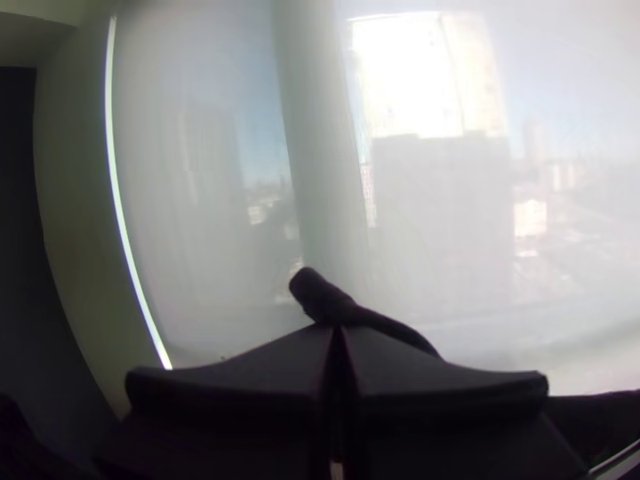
### Give me the range from the camera to the spot at pixel 381,284.
Roughly 568 millimeters.

### the depth at the spot at pixel 325,135?
Roughly 535 millimeters.

### When you look at this picture and think about how far things are from the camera, which would you say is nearer, the spot at pixel 104,188 or the spot at pixel 312,133?
The spot at pixel 312,133.

